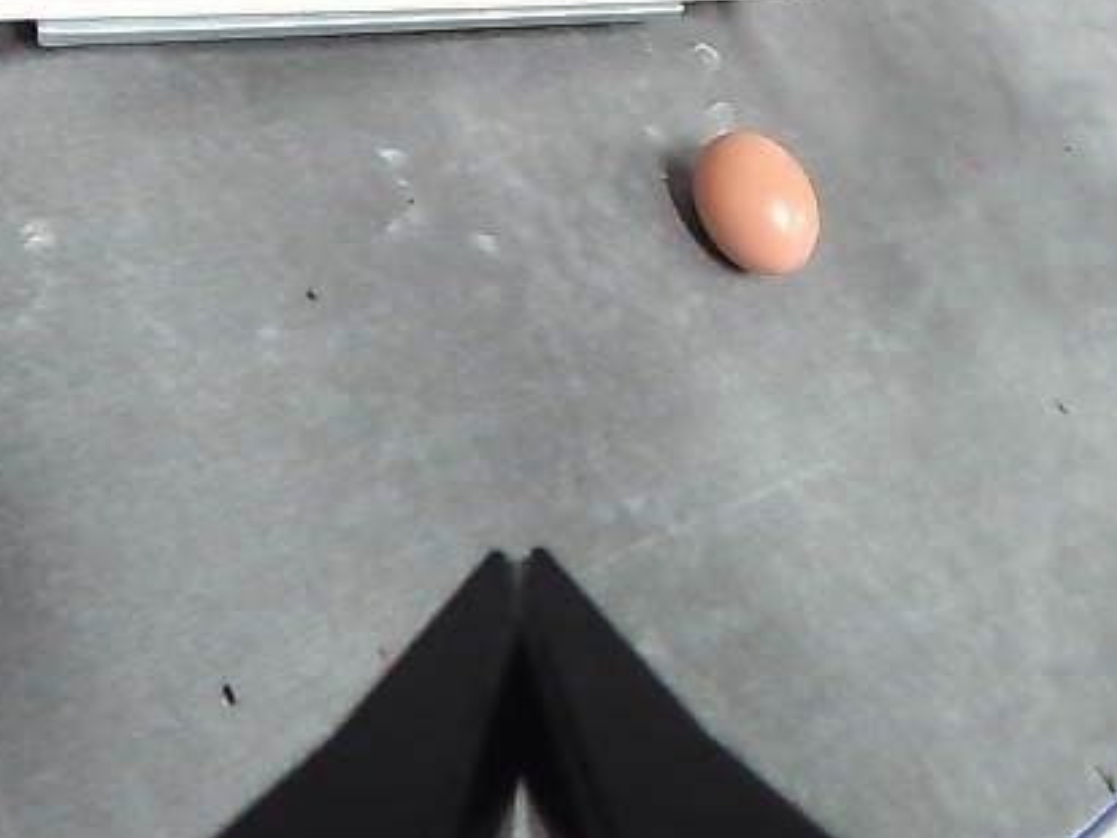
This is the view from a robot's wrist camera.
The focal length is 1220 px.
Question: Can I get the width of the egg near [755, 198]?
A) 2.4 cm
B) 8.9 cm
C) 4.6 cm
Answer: C

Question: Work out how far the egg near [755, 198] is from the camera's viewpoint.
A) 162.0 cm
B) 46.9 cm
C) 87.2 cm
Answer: B

